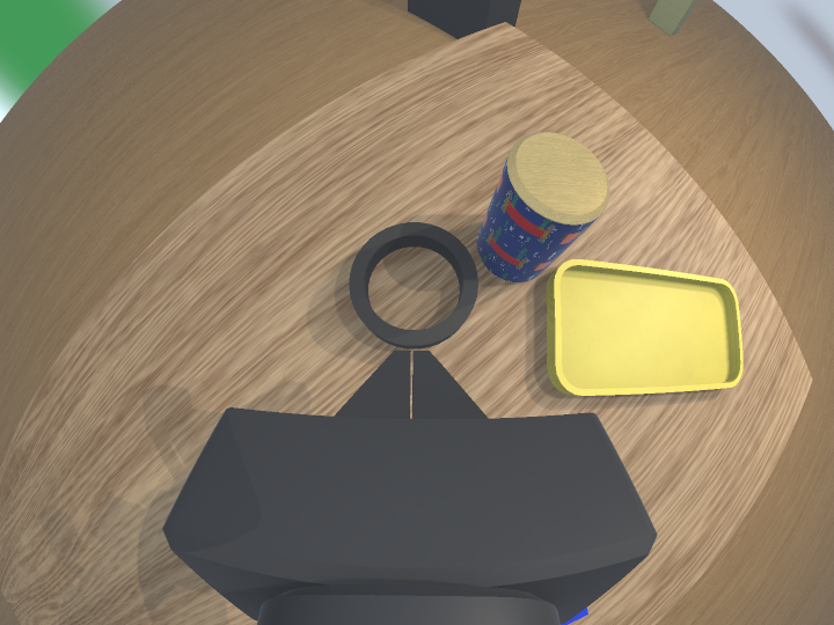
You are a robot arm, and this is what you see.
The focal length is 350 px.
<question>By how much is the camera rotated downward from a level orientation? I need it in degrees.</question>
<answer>78</answer>
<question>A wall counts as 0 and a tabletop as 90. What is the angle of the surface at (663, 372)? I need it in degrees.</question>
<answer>90</answer>
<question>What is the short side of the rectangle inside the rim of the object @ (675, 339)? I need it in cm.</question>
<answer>10.3</answer>
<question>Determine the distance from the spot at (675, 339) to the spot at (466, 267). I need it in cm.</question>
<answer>22.0</answer>
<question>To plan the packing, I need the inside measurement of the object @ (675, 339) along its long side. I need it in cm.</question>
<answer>22.5</answer>
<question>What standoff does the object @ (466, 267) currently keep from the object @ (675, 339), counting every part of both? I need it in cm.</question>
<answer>6.4</answer>
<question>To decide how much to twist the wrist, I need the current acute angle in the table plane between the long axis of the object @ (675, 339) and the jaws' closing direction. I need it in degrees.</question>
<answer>2</answer>
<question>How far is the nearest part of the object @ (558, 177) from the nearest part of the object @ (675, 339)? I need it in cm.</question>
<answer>0.8</answer>
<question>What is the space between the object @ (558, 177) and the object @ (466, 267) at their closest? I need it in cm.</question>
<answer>1.2</answer>
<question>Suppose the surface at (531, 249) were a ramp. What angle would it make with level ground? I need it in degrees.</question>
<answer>90</answer>
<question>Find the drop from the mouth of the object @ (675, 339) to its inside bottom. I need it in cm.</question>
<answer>1.4</answer>
